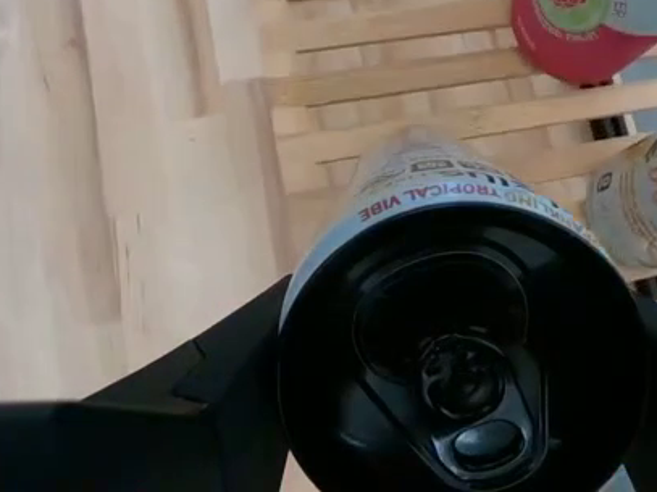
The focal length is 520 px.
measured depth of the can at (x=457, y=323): 76 mm
